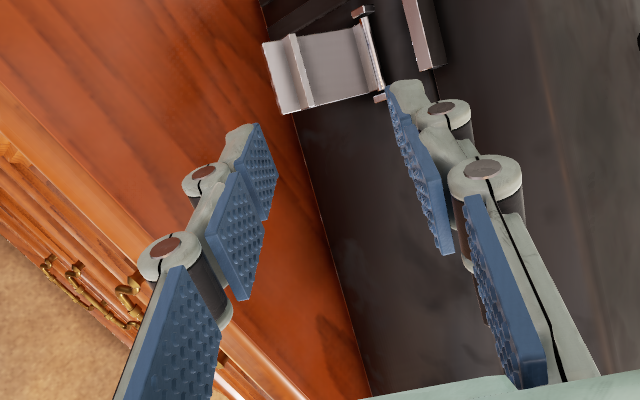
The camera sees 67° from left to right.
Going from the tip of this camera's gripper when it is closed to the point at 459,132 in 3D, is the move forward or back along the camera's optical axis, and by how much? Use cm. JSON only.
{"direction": "back", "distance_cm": 3.0}

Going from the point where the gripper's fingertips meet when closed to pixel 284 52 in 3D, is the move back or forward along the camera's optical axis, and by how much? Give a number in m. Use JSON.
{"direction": "forward", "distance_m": 0.071}

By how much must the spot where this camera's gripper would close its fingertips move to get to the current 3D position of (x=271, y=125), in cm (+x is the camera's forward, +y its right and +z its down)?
(15.5, -3.6, -3.5)

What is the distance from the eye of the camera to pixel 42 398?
0.896 metres

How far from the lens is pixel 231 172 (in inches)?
6.32

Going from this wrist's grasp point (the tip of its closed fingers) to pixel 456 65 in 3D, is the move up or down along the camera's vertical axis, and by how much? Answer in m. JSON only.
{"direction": "up", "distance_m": 0.047}

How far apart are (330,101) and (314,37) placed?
0.109 feet

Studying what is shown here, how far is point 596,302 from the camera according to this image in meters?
0.209

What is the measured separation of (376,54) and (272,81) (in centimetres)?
5.7

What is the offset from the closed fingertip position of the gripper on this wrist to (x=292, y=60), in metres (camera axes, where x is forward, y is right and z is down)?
(0.067, -0.017, -0.053)

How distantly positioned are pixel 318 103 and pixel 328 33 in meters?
0.038

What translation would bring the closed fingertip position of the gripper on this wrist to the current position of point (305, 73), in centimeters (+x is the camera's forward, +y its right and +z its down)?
(6.7, -1.0, -4.7)

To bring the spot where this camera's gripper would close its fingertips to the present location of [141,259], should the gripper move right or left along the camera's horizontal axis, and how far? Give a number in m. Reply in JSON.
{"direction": "left", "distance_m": 0.047}

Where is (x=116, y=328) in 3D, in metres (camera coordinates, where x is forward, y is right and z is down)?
(0.908, -0.381, 0.240)

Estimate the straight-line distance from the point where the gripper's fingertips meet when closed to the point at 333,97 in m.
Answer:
0.092

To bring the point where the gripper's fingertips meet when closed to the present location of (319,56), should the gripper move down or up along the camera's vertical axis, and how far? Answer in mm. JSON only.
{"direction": "up", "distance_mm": 59}

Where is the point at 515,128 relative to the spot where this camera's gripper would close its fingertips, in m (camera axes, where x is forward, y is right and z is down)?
(0.042, 0.082, -0.016)

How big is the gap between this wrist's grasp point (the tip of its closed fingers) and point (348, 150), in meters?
0.129

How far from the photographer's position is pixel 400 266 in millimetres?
293

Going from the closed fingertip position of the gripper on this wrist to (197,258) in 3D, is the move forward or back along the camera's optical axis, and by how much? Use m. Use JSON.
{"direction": "back", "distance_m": 0.049}
